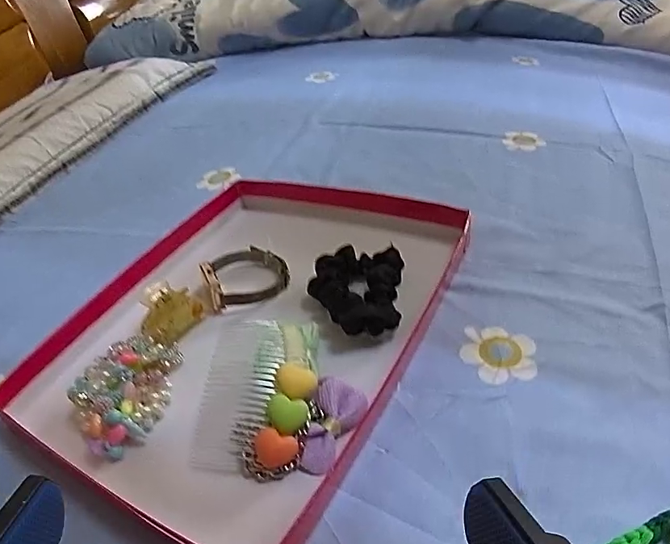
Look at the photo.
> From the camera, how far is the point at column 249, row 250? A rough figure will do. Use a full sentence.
The range from the camera to the point at column 249, row 250 is 37 centimetres.
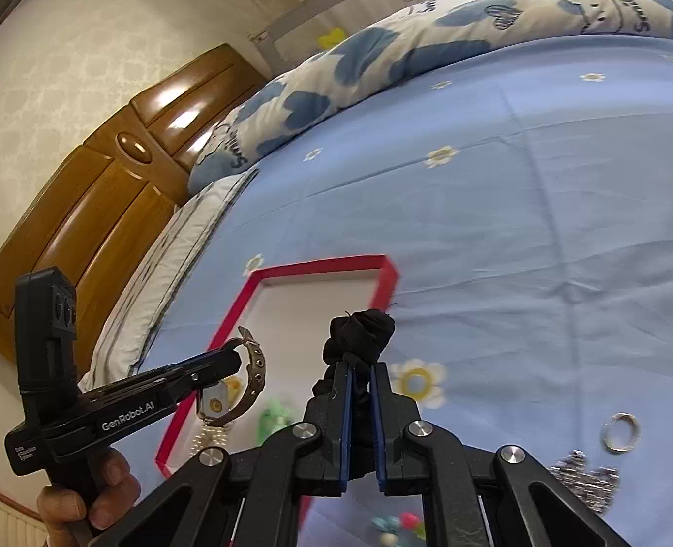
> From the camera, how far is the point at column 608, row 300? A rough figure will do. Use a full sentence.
The range from the camera to the point at column 608, row 300 is 15 centimetres.
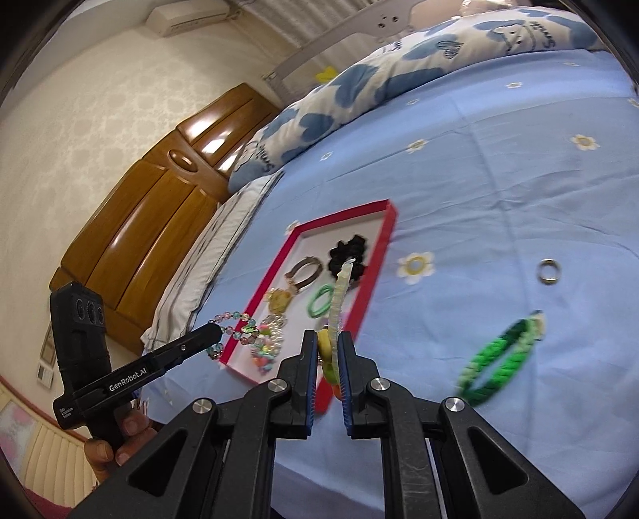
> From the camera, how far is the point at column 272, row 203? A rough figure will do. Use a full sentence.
The range from the camera to the point at column 272, row 203 is 74 centimetres.
